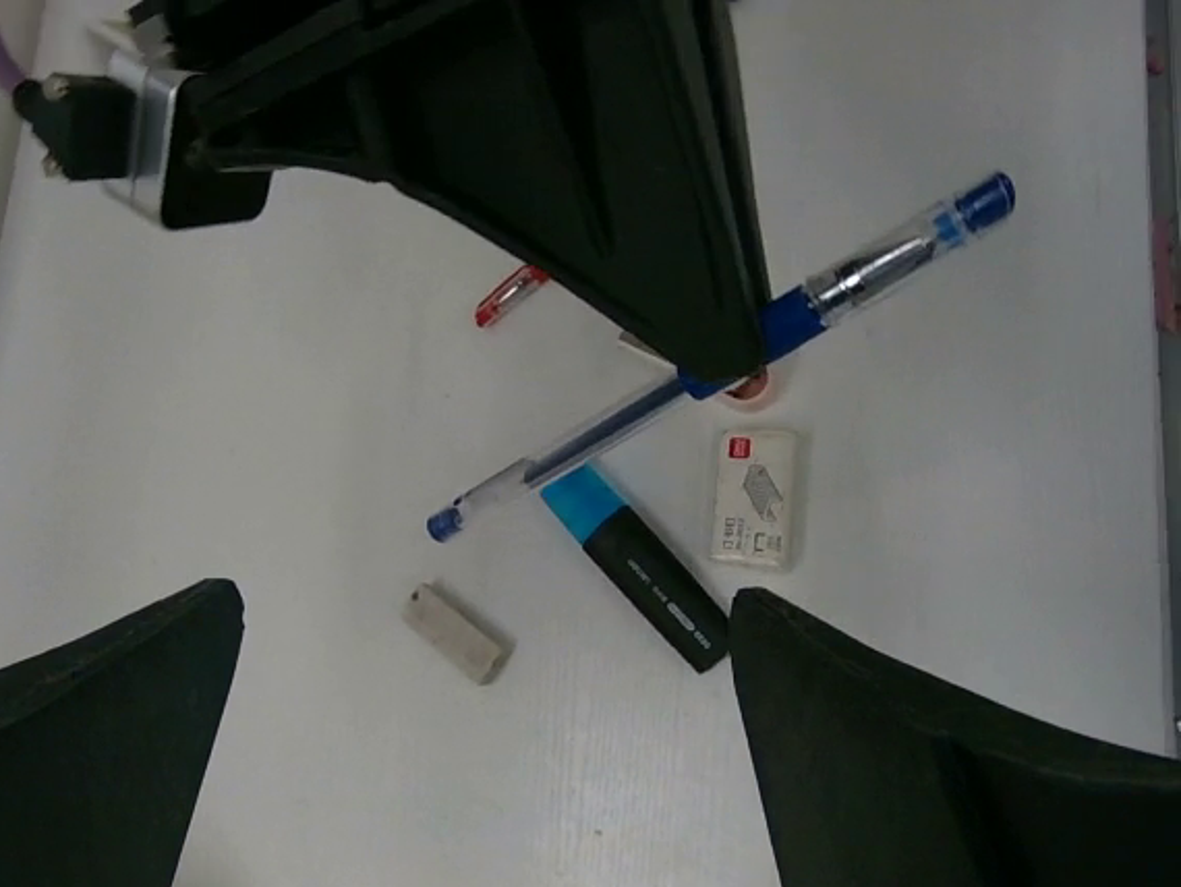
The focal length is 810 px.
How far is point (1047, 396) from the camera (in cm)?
29.3
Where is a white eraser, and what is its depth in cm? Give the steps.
Pixel: (755, 461)
Edge pixels: (750, 567), (762, 431)
Span in the image = √((762 − 750)² + (567 − 431)²) = 137 px
True span ≈ 5.4 cm
Depth = focal length × true span ÷ span in the image = 810 × 5.4 ÷ 137 = 31.9 cm
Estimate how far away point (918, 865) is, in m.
0.080
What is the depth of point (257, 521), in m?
0.446
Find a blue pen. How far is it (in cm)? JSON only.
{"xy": [954, 222], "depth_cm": 14.0}
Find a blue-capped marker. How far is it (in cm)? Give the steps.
Pixel: (622, 544)
Edge pixels: (618, 588), (663, 545)
Span in the image = √((663 − 618)² + (588 − 545)²) = 62 px
True span ≈ 2.6 cm
Depth = focal length × true span ÷ span in the image = 810 × 2.6 ÷ 62 = 34.0 cm
